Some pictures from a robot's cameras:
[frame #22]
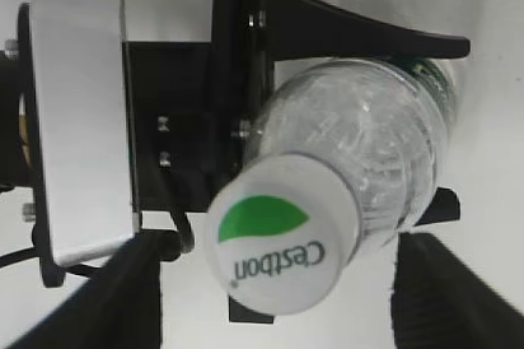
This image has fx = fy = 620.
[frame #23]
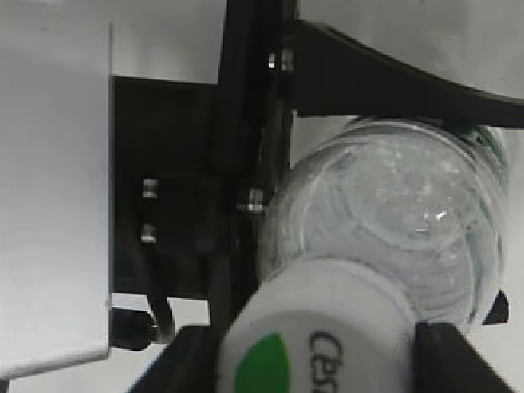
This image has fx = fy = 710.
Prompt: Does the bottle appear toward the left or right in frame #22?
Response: Right.

